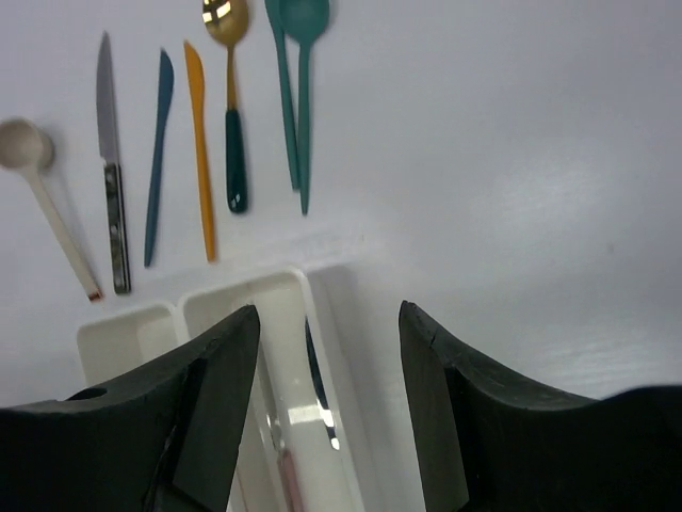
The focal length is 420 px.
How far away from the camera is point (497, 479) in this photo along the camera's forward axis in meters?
0.06

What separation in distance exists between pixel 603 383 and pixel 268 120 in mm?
307

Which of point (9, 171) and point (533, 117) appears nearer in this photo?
point (533, 117)

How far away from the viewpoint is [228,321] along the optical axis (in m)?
0.12

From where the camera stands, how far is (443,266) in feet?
0.98

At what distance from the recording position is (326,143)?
32.3 cm

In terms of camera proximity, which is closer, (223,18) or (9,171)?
(223,18)

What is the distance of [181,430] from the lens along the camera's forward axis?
78 mm

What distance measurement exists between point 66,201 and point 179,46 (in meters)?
0.17

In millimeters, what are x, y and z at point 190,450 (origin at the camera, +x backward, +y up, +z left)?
(-81, -37, 30)

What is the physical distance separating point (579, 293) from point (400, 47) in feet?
0.70

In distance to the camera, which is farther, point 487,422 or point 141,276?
point 141,276

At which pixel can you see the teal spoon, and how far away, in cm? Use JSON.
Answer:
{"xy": [304, 32], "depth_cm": 32.4}

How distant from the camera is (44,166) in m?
0.39

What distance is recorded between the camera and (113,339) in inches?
13.35

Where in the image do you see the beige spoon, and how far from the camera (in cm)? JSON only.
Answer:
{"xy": [23, 144], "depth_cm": 38.7}

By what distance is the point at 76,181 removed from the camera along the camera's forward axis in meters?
0.38

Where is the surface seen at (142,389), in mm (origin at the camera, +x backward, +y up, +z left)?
(-75, -23, 36)

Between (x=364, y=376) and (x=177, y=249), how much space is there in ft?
0.62
